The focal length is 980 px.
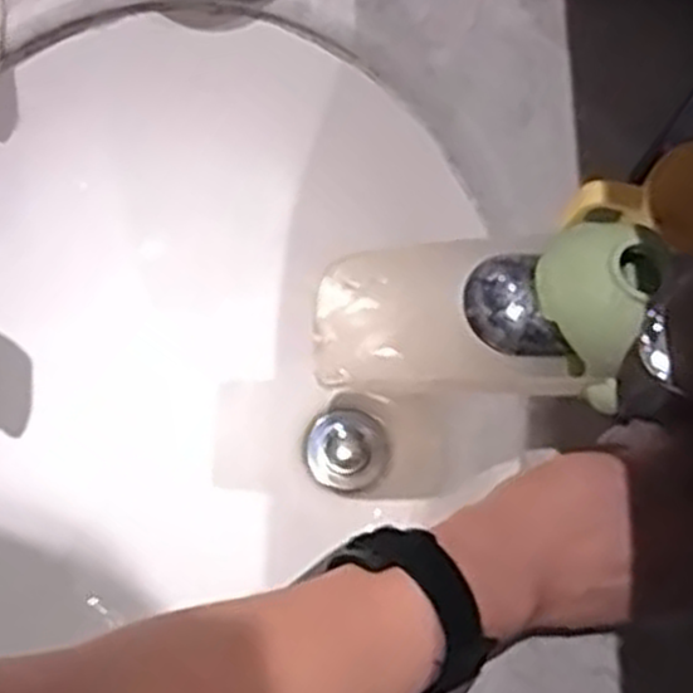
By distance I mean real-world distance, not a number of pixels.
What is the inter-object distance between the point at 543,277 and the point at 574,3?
0.270m

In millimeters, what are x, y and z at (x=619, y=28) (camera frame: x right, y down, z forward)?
(159, -187, 589)

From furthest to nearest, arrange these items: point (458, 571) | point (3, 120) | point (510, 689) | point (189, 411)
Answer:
point (189, 411) > point (3, 120) > point (510, 689) > point (458, 571)

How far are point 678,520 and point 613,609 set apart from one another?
5.0 centimetres

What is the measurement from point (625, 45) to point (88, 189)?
13.64 inches

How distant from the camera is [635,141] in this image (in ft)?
1.822

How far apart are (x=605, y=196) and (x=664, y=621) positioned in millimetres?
198

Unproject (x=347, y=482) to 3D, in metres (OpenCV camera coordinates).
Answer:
(0.000, 0.088, 0.644)

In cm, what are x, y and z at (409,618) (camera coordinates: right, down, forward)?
(2.2, 9.8, 36.3)

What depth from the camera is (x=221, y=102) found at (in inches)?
25.74

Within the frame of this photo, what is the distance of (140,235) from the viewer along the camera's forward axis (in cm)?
65.2

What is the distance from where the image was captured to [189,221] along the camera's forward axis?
0.660 meters

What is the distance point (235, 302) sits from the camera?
0.663m

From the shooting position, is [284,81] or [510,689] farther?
[284,81]

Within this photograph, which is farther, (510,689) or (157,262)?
(157,262)

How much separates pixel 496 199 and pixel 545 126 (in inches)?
2.07

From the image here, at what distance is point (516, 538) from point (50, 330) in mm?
348

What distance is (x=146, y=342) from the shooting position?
0.645 m

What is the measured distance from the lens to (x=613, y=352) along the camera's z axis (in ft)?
1.305

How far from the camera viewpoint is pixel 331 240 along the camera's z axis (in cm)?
67.0

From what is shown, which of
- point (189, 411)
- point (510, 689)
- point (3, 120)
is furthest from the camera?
point (189, 411)

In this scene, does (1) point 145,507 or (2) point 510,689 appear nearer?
(2) point 510,689

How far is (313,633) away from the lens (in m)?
0.334
